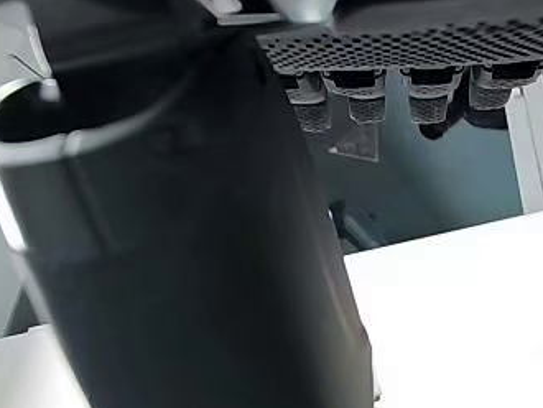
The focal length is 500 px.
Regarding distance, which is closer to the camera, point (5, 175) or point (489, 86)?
point (5, 175)

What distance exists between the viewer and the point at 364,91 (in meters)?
0.124

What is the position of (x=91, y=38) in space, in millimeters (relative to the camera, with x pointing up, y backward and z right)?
(16, -54, -17)

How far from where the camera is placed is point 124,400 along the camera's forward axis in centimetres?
5.9

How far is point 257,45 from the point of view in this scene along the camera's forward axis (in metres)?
0.062

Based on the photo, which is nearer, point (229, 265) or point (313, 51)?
point (229, 265)

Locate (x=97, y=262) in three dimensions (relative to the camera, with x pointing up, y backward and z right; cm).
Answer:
(-0.6, -5.3, -1.6)

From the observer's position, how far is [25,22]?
2.16 inches

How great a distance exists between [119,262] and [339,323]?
0.030m

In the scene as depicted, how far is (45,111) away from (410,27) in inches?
1.61

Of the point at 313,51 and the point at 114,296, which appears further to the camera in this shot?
the point at 313,51

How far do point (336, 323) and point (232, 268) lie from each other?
0.062 feet

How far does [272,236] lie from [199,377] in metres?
0.017

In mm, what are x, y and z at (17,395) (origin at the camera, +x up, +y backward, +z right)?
(-526, -1533, -677)

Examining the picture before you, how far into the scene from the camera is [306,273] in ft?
0.202

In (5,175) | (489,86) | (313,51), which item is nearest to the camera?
(5,175)

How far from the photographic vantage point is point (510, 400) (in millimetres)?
898

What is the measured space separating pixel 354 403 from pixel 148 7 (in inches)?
2.18

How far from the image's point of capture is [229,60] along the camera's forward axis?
57mm

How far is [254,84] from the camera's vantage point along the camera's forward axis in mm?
59

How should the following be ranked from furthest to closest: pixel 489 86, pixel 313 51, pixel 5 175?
1. pixel 489 86
2. pixel 313 51
3. pixel 5 175

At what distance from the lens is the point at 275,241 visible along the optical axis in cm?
5.8
